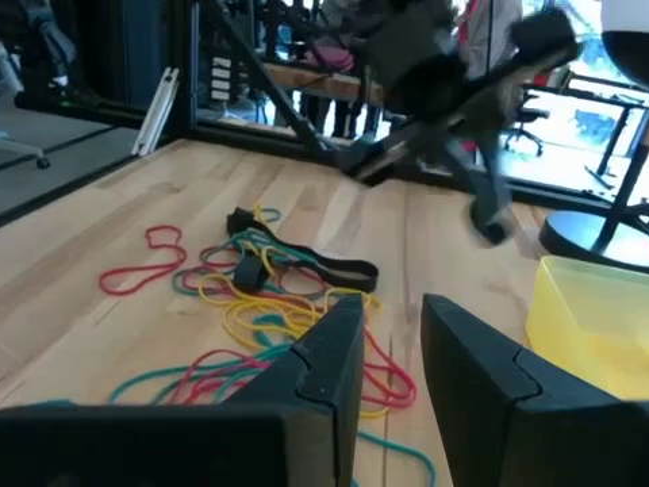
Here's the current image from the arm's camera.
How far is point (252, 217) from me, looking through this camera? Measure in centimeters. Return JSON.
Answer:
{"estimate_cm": 46.8}
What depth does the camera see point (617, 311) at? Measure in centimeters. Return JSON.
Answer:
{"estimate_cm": 37.8}
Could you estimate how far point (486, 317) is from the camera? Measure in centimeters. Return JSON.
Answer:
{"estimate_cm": 39.1}
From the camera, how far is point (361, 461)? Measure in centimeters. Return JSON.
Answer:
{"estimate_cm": 25.2}
